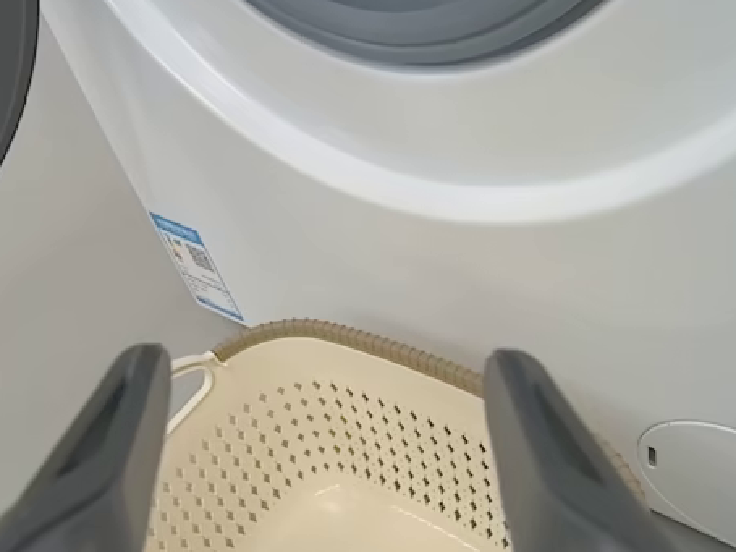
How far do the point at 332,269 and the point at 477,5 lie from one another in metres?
0.218

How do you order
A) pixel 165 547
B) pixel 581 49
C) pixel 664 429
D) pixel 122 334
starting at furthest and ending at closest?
pixel 122 334, pixel 165 547, pixel 664 429, pixel 581 49

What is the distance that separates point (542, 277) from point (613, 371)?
6.0 cm

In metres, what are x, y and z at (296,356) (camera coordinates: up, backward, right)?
(-0.052, -0.499, -0.045)

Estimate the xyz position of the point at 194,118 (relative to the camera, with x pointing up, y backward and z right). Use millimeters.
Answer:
(99, -486, -109)

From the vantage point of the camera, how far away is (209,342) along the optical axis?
0.694 metres

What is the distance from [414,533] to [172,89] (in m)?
0.322

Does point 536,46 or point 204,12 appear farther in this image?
point 204,12

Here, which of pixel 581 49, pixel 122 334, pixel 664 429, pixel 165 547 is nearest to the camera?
pixel 581 49

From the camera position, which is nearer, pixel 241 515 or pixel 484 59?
pixel 484 59

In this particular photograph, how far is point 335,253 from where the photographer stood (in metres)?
0.488

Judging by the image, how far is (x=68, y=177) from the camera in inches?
38.54

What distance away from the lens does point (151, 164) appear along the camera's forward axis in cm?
57.2

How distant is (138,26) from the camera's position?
1.525 feet

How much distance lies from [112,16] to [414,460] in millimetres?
332

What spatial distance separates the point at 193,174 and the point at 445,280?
0.205m

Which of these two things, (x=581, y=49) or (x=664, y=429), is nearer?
(x=581, y=49)

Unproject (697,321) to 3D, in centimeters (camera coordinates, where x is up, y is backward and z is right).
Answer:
(-1.9, -34.6, 14.0)

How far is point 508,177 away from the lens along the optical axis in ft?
1.241

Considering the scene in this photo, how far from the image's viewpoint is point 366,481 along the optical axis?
53.8 cm

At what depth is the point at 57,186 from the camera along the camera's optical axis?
968mm

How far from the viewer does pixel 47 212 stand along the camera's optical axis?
3.037ft

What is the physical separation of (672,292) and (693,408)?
0.236ft
